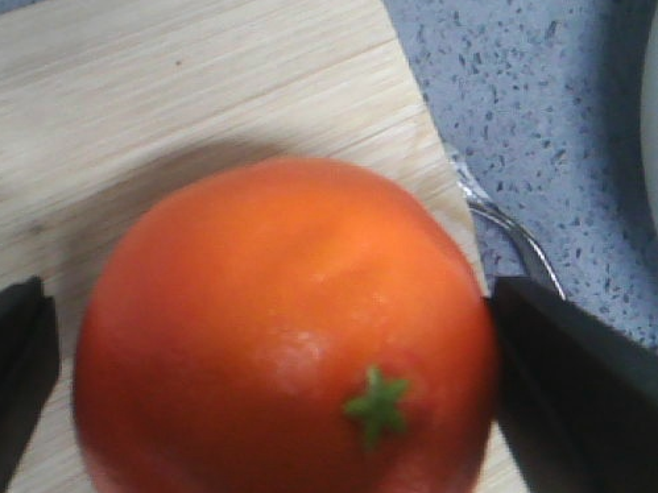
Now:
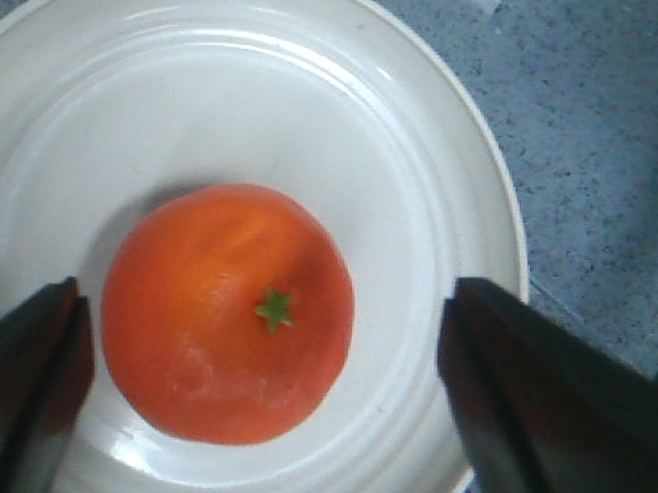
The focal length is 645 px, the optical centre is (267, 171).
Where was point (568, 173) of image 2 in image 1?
out of view
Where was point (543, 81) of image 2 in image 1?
out of view
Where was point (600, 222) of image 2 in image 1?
out of view
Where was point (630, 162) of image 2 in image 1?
out of view
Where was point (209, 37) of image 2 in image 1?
out of view
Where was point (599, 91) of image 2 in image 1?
out of view
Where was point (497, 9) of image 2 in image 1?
out of view
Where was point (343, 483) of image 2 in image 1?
out of view
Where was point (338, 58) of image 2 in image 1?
out of view
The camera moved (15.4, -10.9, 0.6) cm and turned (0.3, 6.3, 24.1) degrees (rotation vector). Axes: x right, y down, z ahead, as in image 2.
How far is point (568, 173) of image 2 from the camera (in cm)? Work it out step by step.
Match in image 1: out of view, so can't triangulate
Depth by eye ≈ 26.8 cm
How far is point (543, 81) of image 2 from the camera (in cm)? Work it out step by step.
Match in image 1: out of view, so can't triangulate
Depth by eye ≈ 27.3 cm
